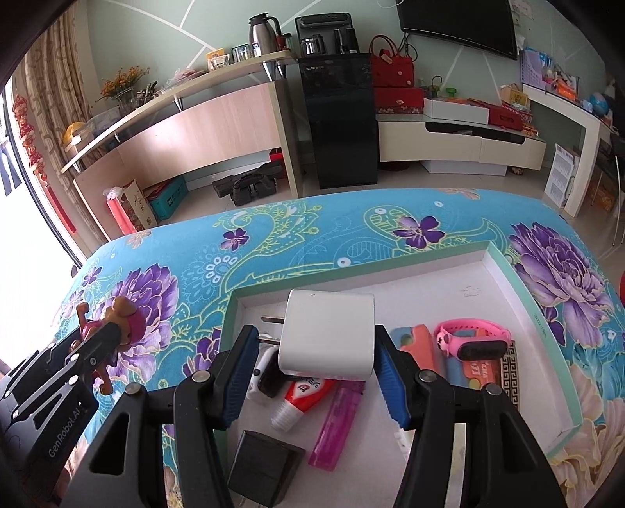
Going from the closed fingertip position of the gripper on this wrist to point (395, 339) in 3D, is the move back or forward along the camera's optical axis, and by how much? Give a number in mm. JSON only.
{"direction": "forward", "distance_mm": 48}

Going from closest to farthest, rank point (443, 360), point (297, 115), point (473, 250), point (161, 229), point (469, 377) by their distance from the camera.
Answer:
point (469, 377) → point (443, 360) → point (473, 250) → point (161, 229) → point (297, 115)

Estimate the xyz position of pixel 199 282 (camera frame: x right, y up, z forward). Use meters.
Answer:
(-0.143, -0.018, 0.283)

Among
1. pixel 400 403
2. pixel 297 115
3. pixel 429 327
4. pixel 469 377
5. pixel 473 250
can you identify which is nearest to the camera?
pixel 400 403

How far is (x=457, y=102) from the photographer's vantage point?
36.13 inches

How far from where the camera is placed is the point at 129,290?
0.301 m

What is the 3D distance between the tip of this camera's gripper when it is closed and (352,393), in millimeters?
72

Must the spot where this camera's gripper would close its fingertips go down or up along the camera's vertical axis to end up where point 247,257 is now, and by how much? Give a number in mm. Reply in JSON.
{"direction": "up", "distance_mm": 51}

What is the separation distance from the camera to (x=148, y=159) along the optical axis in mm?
1194

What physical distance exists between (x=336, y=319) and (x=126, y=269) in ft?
1.371

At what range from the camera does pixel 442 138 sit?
3.299ft

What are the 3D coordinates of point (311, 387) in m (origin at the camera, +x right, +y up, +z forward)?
(0.000, -0.087, 0.161)

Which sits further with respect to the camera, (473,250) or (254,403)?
(473,250)

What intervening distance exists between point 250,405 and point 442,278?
225 mm

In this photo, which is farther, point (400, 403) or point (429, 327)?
point (429, 327)

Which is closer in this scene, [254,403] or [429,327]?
[254,403]

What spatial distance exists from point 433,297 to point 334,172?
1.096 metres

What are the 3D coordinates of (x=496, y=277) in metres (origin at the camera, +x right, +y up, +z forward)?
(0.208, -0.010, 0.210)

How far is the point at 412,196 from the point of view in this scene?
327 millimetres

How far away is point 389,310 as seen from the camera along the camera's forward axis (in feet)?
0.710

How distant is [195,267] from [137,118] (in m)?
1.415

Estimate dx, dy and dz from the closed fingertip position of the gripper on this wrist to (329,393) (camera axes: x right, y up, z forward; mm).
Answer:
(13, -63, 42)

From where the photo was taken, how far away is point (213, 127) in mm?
1114

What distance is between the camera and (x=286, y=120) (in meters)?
0.843

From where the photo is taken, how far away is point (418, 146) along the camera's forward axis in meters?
1.063

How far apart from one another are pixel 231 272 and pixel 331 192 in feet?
3.374

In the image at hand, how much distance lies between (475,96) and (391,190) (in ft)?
5.307
